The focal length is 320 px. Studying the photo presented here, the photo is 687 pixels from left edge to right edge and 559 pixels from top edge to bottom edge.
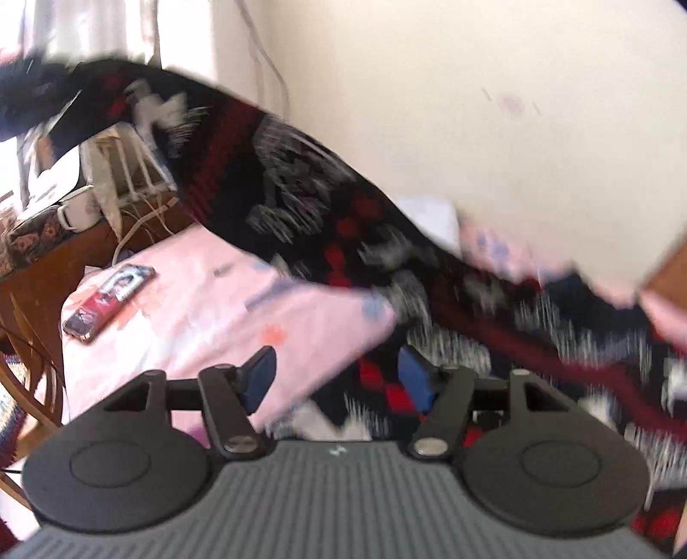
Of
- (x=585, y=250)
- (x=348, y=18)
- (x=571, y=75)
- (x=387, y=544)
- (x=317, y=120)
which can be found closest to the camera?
(x=387, y=544)

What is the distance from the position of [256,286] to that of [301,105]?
1.411 ft

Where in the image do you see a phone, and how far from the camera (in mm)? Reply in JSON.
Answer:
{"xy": [107, 301], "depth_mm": 360}

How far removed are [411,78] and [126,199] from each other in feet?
2.030

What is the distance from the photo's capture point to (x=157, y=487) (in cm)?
4.1

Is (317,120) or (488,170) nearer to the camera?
(488,170)

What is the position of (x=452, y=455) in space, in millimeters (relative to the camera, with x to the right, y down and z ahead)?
(23, 35, 53)

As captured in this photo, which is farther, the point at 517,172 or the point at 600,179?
the point at 517,172

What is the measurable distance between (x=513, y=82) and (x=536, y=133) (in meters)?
0.069

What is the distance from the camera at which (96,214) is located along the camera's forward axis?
0.520 meters

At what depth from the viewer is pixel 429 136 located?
43.2 cm

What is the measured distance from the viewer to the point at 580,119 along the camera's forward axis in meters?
0.248

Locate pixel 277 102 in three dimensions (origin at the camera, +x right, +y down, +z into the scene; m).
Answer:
(-0.147, -0.412, 0.652)

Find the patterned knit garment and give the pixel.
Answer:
[300, 189]

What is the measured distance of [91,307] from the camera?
343mm

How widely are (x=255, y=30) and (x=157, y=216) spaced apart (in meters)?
0.500

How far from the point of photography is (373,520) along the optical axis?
0.128 feet

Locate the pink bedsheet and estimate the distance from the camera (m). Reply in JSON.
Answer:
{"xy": [206, 301], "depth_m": 0.393}

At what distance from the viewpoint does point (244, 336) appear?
342mm

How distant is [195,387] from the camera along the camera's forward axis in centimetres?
7.8
